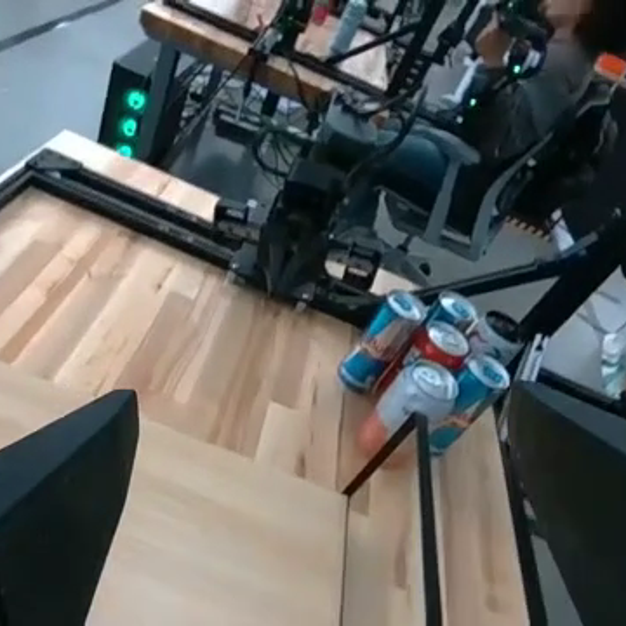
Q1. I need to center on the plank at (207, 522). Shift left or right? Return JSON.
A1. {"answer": "left"}

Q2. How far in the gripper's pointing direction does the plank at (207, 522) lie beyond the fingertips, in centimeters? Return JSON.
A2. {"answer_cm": 29.2}

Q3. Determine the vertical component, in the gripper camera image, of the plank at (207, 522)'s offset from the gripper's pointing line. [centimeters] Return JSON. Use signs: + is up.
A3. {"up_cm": -27.0}

